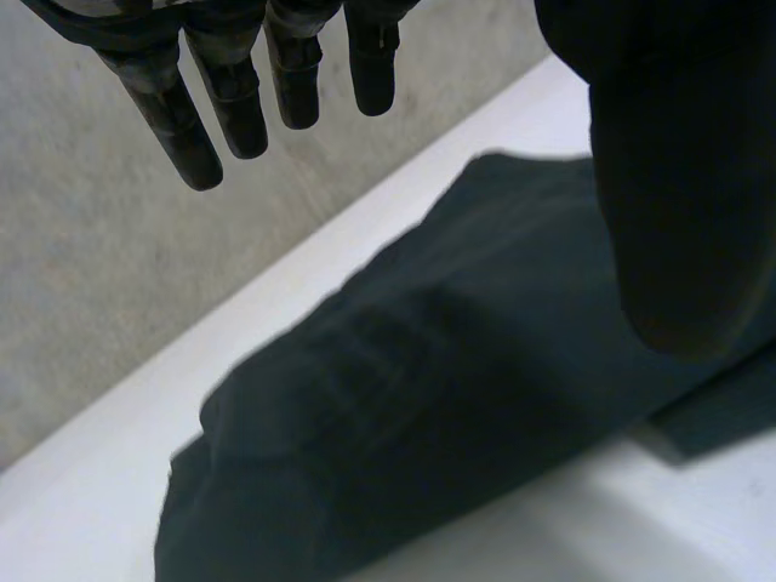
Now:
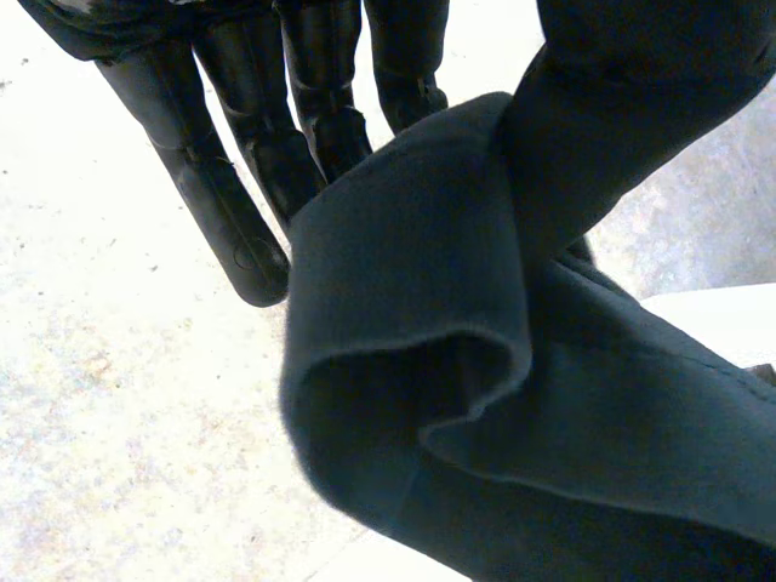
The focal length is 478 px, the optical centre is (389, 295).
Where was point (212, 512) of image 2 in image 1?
[104, 226]
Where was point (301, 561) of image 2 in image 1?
[216, 281]
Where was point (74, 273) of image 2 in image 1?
out of view
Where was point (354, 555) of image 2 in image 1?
[272, 273]
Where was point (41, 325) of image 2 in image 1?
out of view
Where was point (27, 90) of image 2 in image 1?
out of view
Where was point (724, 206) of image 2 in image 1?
out of view
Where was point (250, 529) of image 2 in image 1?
[153, 246]
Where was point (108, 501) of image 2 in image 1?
out of view
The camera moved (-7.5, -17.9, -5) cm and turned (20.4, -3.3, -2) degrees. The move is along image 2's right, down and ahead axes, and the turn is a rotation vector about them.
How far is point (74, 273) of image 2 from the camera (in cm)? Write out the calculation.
Match in image 1: out of view, so can't triangulate
Depth ≈ 59.9 cm
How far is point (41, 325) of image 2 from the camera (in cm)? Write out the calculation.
Match in image 1: out of view, so can't triangulate
Depth ≈ 58.2 cm
